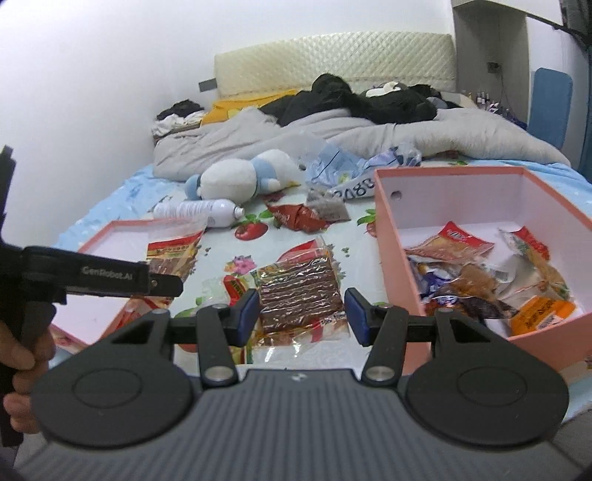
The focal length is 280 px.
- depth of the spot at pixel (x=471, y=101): 132.8 centimetres.
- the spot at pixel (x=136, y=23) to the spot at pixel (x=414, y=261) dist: 235.5 centimetres.
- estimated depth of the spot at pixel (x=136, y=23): 135.4 centimetres.
